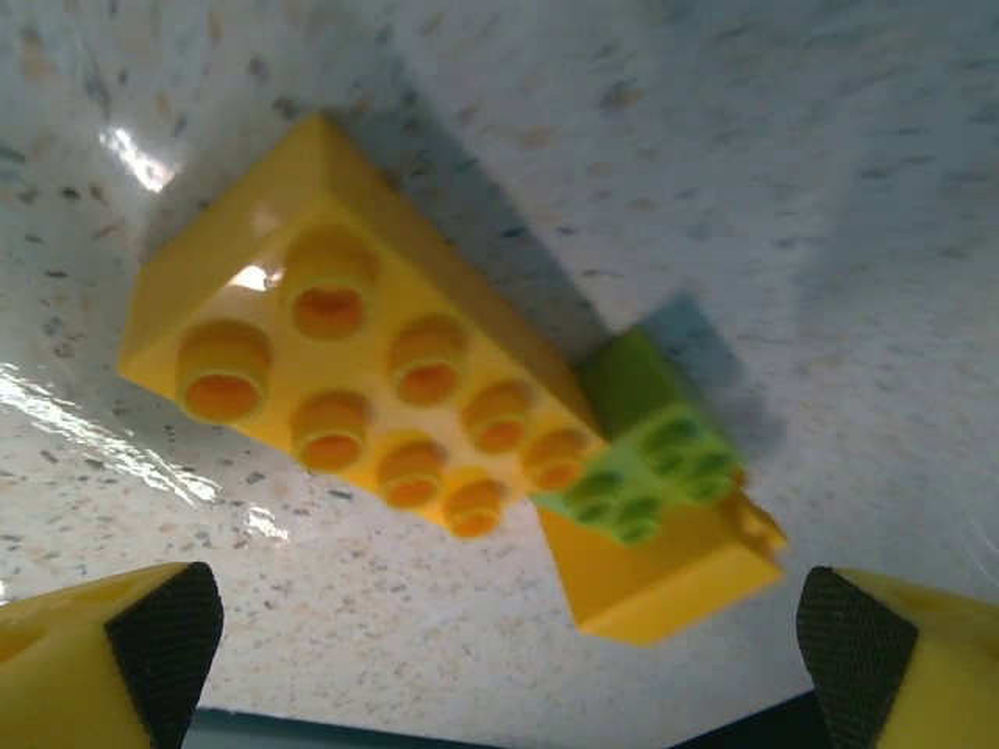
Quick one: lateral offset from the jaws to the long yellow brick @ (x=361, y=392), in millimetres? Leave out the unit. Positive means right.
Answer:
-18
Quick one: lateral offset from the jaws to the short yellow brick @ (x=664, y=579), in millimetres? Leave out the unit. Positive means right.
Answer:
31
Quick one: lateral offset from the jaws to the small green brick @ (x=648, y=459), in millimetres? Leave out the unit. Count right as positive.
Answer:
23
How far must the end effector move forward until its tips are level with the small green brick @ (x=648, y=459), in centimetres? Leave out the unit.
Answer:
1.7
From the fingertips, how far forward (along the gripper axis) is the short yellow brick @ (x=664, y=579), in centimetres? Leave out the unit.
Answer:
2.1
